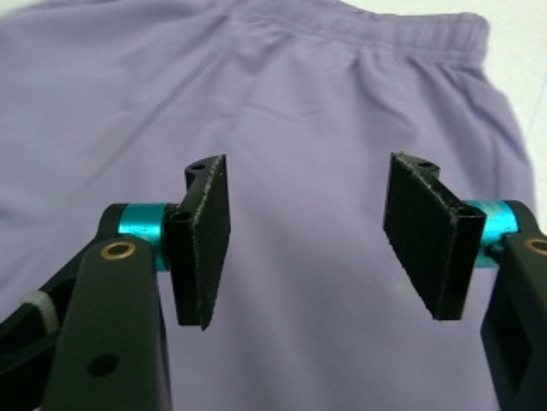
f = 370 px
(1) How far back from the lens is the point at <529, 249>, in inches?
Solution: I'd say 2.7 inches.
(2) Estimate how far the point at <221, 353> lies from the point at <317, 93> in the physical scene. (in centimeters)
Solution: It's about 15.3 centimeters.
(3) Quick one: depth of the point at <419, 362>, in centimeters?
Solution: It's 13.7 centimeters away.
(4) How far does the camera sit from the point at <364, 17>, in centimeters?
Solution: The depth is 26.2 centimeters.
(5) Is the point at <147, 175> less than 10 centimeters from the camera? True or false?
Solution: False
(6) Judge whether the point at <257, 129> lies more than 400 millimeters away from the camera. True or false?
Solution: False
